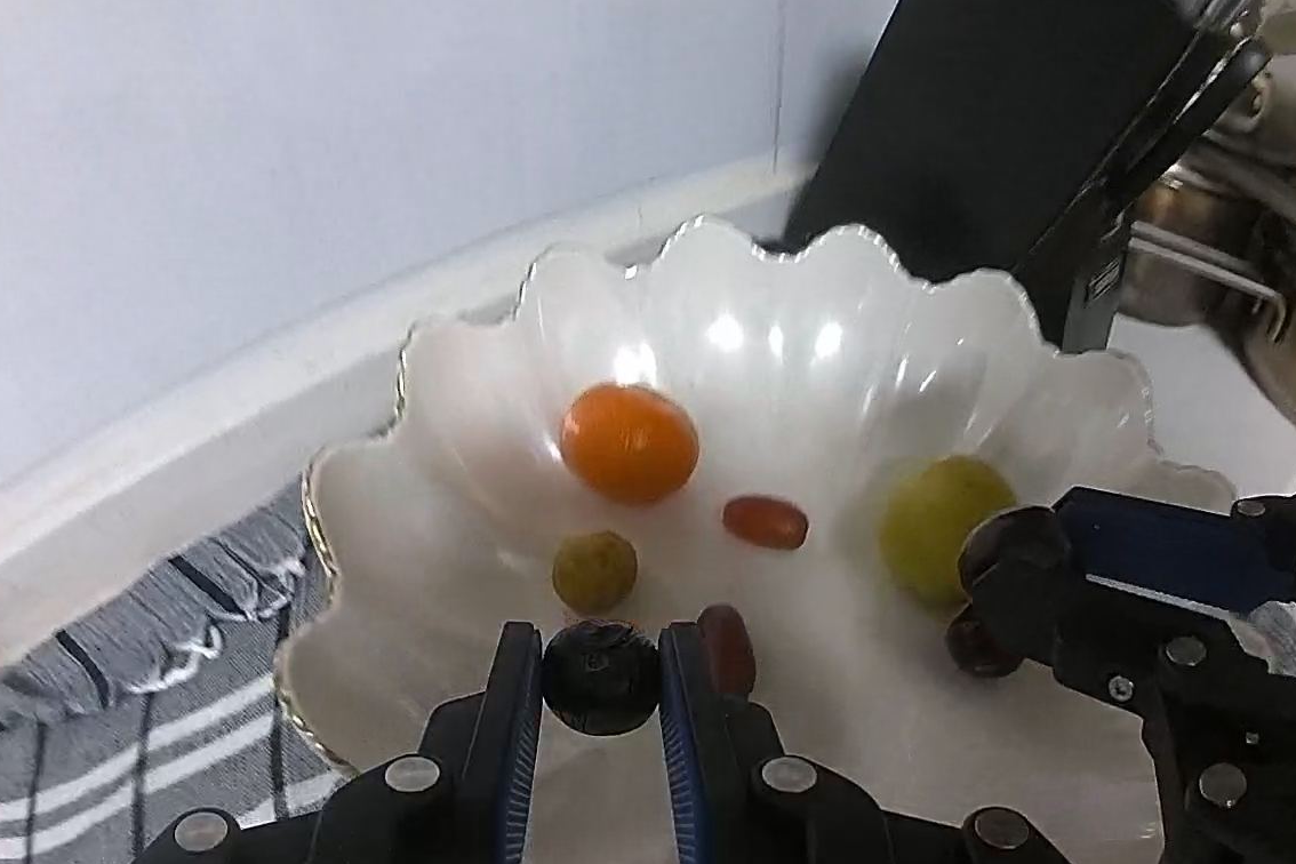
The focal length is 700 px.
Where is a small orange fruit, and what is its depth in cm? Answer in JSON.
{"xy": [629, 442], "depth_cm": 23.5}
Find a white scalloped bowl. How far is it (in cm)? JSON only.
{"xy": [825, 370], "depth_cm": 27.2}
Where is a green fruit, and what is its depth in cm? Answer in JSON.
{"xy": [940, 504], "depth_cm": 20.0}
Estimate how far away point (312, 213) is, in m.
0.237
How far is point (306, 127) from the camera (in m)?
0.214
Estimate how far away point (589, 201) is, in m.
0.312
